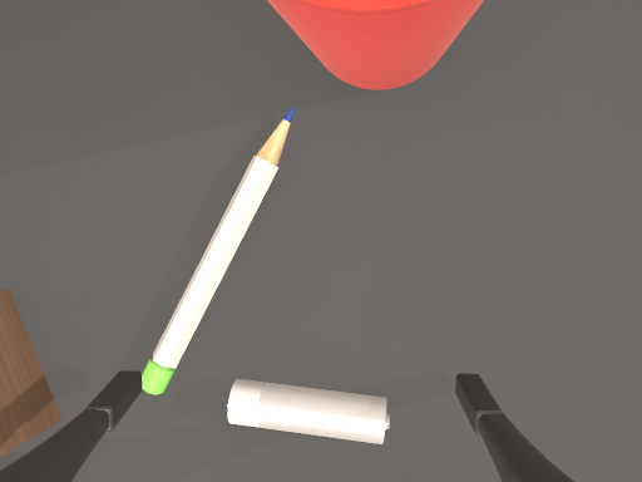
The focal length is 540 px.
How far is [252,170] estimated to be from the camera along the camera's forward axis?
17.5 cm

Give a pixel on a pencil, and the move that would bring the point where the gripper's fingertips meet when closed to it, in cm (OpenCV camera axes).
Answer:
(215, 261), offset (-2.7, -3.8, 0.5)

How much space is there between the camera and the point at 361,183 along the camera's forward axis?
0.589 ft

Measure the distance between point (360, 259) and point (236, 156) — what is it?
55 millimetres

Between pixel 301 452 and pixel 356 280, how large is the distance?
0.201 ft

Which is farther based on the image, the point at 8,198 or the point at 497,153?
the point at 8,198

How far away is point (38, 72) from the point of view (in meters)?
0.19

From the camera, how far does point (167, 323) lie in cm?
18.8

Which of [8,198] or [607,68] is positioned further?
[8,198]

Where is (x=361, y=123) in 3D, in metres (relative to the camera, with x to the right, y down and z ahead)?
(0.013, -0.039, 0.179)

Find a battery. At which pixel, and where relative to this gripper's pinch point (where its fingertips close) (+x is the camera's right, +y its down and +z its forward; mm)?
(309, 411), offset (4, 8, -4)

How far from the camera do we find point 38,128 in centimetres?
19.3

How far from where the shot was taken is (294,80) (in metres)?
0.18

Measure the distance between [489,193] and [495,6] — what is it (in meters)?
0.06

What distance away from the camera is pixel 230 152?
185mm

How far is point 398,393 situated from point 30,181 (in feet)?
0.49

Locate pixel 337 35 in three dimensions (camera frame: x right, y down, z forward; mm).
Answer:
(3, -41, 109)

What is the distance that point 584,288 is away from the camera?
0.563 ft
